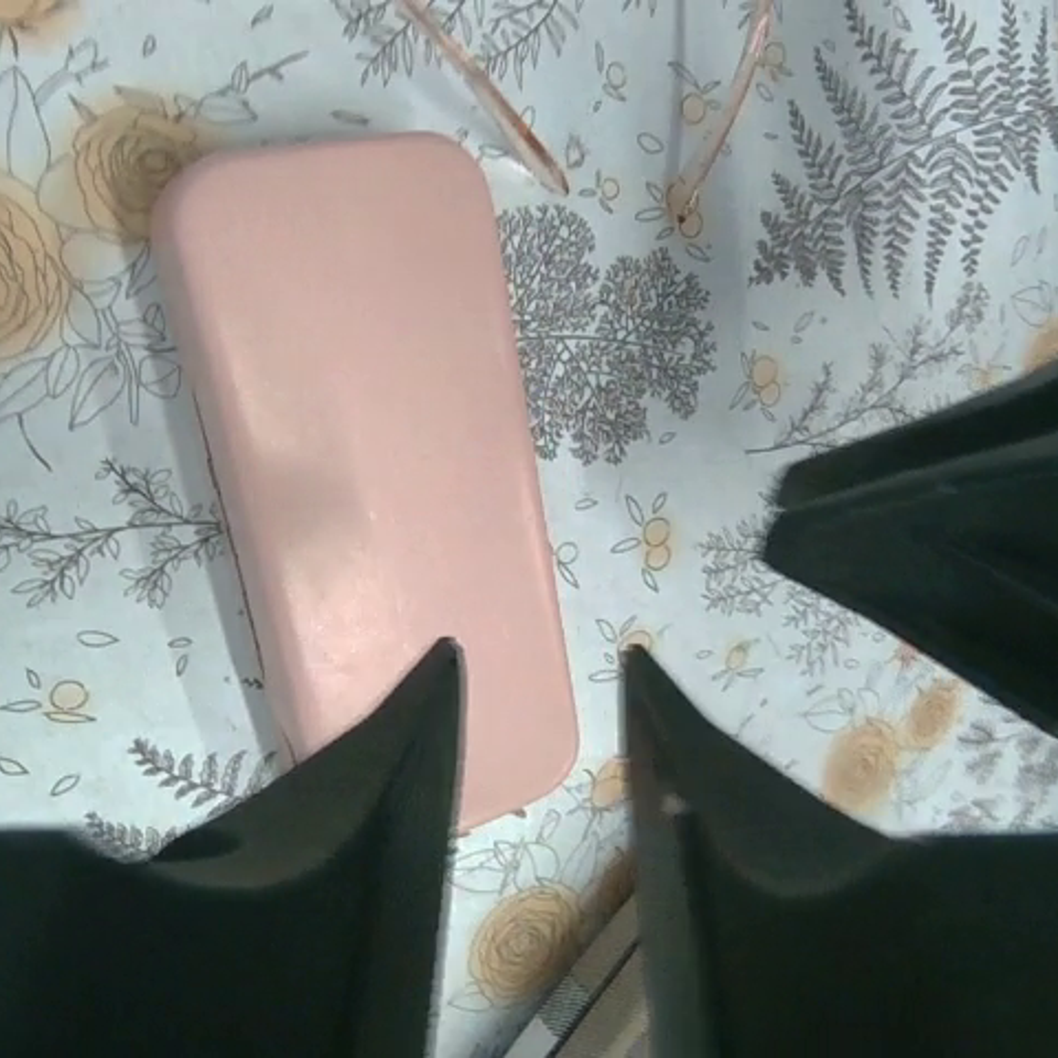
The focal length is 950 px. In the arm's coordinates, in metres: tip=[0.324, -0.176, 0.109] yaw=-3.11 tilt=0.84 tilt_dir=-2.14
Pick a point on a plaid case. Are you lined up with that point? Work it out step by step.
Plaid case: at (576, 1019)
Going straight down, the gripper lands at: (369, 563)
Gap right in the picture ≈ 0.063 m
Gap up in the picture ≈ -0.152 m
Picture right, in the arm's axes = (cos(yaw), sin(yaw)) = (cos(-3.11), sin(-3.11)) = (-1.000, -0.032)
Picture up, in the arm's axes = (-sin(yaw), cos(yaw)) = (0.032, -1.000)
Move = gap right × picture right + gap up × picture up = 0.063 × (-1.000, -0.032) + (-0.152) × (0.032, -1.000) = (-0.068, 0.150) m
New position = tip + move = (0.324, -0.176) + (-0.068, 0.150) = (0.256, -0.026) m
Distance to move = √((-0.068)² + 0.150²) = 0.165 m
Lined up (within 0.02 m)? 0.165 ≥ 0.02, so no
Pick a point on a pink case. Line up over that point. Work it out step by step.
Pink case: at (329, 243)
Going straight down, the gripper lands at: (369, 563)
Gap right in the picture ≈ -0.007 m
Gap up in the picture ≈ 0.068 m
Picture right, in the arm's axes = (cos(yaw), sin(yaw)) = (cos(-3.11), sin(-3.11)) = (-1.000, -0.032)
Picture up, in the arm's axes = (-sin(yaw), cos(yaw)) = (0.032, -1.000)
Move = gap right × picture right + gap up × picture up = -0.007 × (-1.000, -0.032) + 0.068 × (0.032, -1.000) = (0.009, -0.068) m
New position = tip + move = (0.324, -0.176) + (0.009, -0.068) = (0.333, -0.244) m
Distance to move = √(0.009² + (-0.068)²) = 0.069 m
Lined up before moving (within 0.02 m)? 0.069 ≥ 0.02, so no
